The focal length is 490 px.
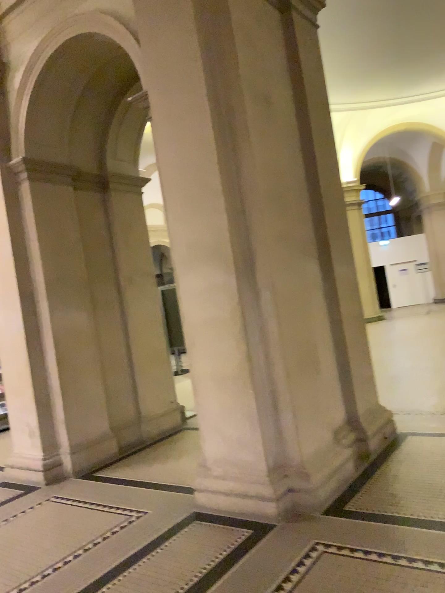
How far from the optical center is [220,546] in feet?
9.96

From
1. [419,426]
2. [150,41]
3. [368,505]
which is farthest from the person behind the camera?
[419,426]

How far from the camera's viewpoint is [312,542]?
2.89 m

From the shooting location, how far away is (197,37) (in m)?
3.44

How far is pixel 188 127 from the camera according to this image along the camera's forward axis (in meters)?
3.54

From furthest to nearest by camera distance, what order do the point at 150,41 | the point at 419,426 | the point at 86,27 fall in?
1. the point at 419,426
2. the point at 86,27
3. the point at 150,41

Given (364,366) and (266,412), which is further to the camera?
(364,366)

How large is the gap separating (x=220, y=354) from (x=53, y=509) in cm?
198

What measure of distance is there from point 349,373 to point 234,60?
2.72 meters

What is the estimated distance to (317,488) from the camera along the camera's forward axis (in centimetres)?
334

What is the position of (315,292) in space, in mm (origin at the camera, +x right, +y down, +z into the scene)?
(774, 15, 4070)

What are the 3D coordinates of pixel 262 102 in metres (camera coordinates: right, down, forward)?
(0.30, -1.42, 3.71)

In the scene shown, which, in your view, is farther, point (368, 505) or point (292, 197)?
point (292, 197)

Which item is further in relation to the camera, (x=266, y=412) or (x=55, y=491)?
(x=55, y=491)

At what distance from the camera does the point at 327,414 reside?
3.91 metres

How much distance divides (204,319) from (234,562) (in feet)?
5.10

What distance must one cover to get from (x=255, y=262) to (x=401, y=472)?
1.94 metres

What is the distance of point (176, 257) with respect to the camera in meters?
3.68

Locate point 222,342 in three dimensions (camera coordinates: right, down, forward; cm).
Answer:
(1, 37, 350)

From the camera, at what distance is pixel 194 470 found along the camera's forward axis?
439 centimetres

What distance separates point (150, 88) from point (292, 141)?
1209 mm

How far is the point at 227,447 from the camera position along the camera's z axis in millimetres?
3541

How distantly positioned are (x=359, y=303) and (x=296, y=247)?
54.3 inches
